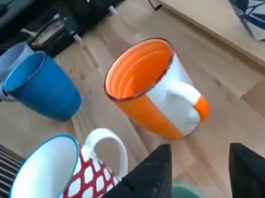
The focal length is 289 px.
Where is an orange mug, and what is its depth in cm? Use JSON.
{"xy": [152, 88], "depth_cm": 27.5}
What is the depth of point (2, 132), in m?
0.59
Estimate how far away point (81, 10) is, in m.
0.67
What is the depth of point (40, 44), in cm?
73.5
